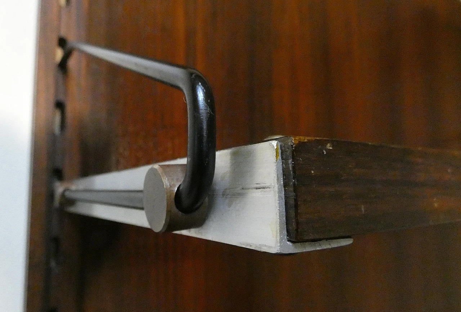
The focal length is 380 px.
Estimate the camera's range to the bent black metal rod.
Around 9.1 cm
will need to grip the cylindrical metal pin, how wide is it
Around 1.6 cm
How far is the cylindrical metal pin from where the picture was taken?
Around 9.5 cm
